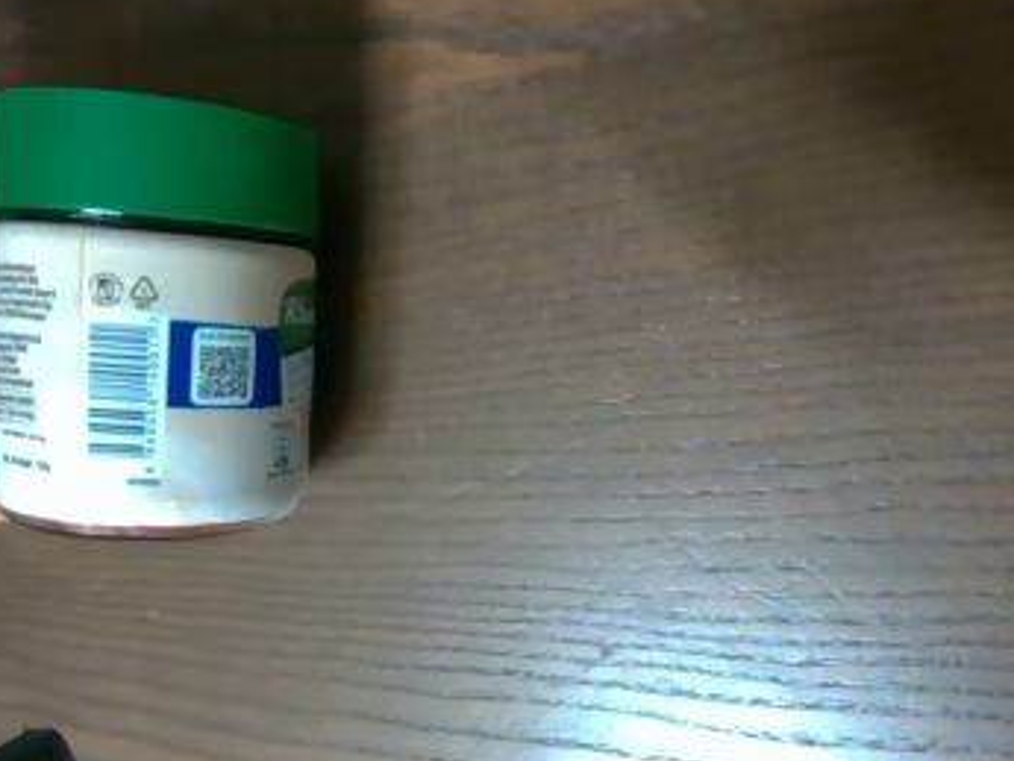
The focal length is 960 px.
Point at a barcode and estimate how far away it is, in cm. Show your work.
Location: (124, 345)
Opposite edges: (124, 324), (124, 459)
Span in pixels = 459 - 324 = 135 px
Physical span ≈ 2.5 cm
Depth = focal length × physical span / span in pixels = 960 × 2.5 / 135 = 17.8 cm
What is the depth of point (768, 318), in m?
0.195
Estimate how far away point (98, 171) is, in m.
0.174
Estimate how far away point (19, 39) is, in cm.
25.7
